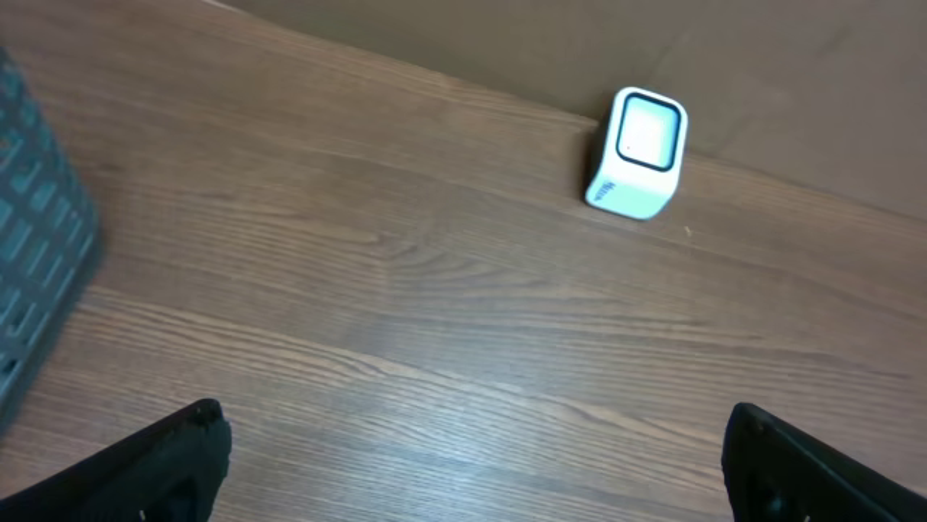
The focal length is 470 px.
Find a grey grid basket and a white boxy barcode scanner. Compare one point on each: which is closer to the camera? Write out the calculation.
Grey grid basket: pixel (49, 225), depth ≈ 31.9 cm
White boxy barcode scanner: pixel (642, 137), depth ≈ 52.2 cm
Comparison: 31.9 < 52.2
Closer: grey grid basket
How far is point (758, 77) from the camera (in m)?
0.539
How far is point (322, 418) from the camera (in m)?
0.393
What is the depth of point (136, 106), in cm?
48.5
